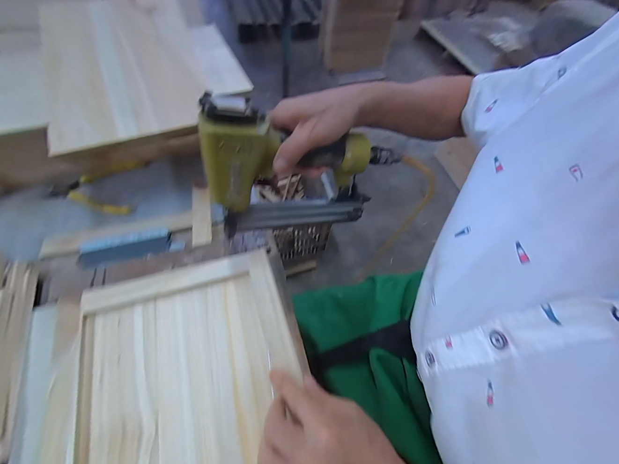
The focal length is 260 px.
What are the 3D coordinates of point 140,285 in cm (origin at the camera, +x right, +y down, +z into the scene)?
(-21.9, 7.0, 34.0)

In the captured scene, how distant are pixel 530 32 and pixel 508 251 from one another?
1.241 meters

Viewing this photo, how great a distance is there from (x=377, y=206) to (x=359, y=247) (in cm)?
21.0

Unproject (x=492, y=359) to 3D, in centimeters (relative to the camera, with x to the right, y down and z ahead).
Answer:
(13.3, 9.3, 18.9)

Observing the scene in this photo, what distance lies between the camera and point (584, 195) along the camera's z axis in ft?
0.560

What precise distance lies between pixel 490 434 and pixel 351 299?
290 mm

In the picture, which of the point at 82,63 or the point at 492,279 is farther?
the point at 82,63

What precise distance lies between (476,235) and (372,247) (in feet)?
3.280

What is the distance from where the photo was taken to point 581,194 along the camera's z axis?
0.173 meters

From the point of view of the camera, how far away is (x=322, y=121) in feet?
0.878

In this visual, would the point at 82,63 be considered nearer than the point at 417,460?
No

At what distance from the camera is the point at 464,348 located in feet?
0.695

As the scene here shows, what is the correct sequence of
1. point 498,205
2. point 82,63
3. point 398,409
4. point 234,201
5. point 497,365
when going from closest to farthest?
1. point 497,365
2. point 498,205
3. point 234,201
4. point 398,409
5. point 82,63

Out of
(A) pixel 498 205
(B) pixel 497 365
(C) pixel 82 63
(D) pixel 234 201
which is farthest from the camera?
(C) pixel 82 63

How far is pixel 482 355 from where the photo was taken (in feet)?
0.649

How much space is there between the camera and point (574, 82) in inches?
7.92

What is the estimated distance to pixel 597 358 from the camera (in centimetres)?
13.6

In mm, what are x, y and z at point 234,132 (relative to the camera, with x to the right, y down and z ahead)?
(-68, -90, 237)

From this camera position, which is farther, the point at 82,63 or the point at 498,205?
the point at 82,63

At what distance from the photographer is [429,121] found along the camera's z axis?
0.345 meters

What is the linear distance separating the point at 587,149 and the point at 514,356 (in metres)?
0.151

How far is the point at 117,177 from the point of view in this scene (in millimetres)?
433

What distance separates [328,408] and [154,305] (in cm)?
24.6
